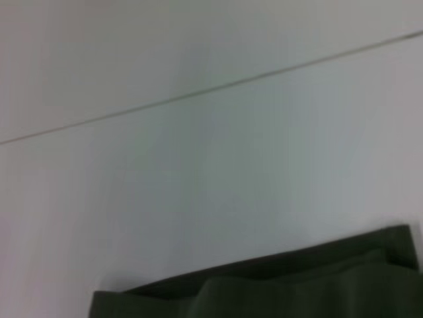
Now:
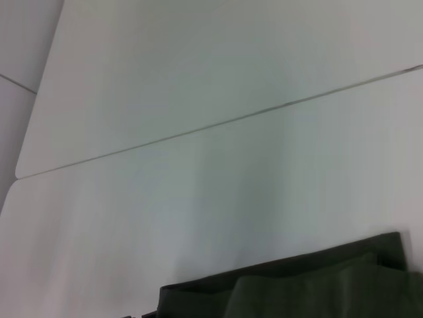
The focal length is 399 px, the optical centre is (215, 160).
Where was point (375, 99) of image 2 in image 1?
[373, 71]
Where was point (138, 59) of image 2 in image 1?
[86, 27]
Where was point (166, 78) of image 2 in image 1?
[119, 48]
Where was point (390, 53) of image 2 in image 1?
[389, 22]
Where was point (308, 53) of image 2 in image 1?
[291, 22]
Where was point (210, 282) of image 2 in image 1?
[167, 286]
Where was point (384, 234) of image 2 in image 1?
[390, 227]
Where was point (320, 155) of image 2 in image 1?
[306, 135]
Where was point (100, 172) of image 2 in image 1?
[31, 154]
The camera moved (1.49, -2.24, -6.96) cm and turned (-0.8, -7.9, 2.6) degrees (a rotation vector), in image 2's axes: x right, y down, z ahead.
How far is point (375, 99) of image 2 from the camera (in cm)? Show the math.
Same point in image 1: (373, 71)
Lens distortion: small
With the camera's turn undone = (373, 71) rotated by (0.8, 7.9, -2.6) degrees = (437, 50)
Parallax in x = 437 − 375 = 62 px
Pixels from centre = 437 − 215 = 222 px
Depth = (focal length × move right − pixels from centre × move ahead) ÷ parallax = (399 × 1.49 − 222 × (-6.96)) ÷ 62 = (594.51 − (-1545.12)) ÷ 62 = 2139.63 ÷ 62 = 34.5 cm
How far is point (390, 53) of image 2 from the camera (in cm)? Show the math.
Same point in image 1: (389, 22)
Lens distortion: small
With the camera's turn undone = (389, 22) rotated by (0.8, 7.9, -2.6) degrees = (453, -4)
Parallax in x = 453 − 390 = 63 px
Pixels from centre = 453 − 215 = 238 px
Depth = (focal length × move right − pixels from centre × move ahead) ÷ parallax = (399 × 1.49 − 238 × (-6.96)) ÷ 63 = (594.51 − (-1656.48)) ÷ 63 = 2250.99 ÷ 63 = 35.7 cm
